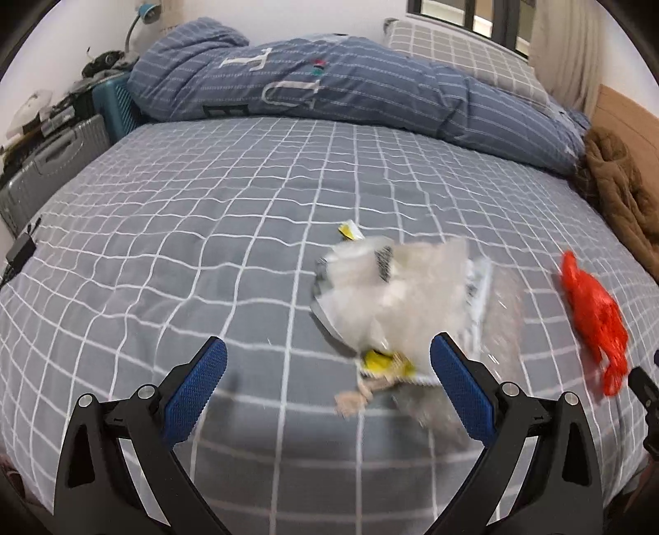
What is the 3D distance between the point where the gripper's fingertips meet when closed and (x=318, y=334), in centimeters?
4.4

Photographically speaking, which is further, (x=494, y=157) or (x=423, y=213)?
(x=494, y=157)

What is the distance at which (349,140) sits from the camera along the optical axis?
48.4cm

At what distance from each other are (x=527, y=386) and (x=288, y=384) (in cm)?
19.1

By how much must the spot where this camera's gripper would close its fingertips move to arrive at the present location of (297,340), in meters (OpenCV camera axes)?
(-0.020, 0.013, 0.037)

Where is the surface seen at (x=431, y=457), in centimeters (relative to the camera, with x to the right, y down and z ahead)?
(6.6, 11.9, 11.8)

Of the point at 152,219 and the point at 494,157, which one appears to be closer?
the point at 152,219

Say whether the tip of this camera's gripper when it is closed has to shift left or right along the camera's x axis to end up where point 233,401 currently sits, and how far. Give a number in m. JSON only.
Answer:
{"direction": "left", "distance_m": 0.057}

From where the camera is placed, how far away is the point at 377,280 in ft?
0.507

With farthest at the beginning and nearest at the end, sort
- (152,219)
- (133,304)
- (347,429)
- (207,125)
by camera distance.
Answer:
(207,125), (152,219), (133,304), (347,429)

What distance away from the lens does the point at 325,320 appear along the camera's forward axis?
0.165 m

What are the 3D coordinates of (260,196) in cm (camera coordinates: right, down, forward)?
(-8.2, -9.1, 29.5)

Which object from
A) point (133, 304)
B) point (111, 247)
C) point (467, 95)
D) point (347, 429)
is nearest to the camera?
point (347, 429)

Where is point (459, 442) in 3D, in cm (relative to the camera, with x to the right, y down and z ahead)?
(8.7, 11.4, 12.2)

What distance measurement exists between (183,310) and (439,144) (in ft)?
2.144

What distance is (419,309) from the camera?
0.452 feet

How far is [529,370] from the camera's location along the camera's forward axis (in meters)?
0.152

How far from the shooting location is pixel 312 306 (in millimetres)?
180

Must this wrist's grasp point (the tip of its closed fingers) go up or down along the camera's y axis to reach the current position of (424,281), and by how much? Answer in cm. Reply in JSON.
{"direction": "up", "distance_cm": 2.8}

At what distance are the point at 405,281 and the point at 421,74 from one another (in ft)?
2.004

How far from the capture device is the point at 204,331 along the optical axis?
0.542ft

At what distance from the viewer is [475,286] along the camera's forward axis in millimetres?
150

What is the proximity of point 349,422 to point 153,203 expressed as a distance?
0.345 m

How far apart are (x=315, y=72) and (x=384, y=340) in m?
0.637

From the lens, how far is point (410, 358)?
134 mm

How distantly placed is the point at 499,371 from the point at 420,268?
8.4cm
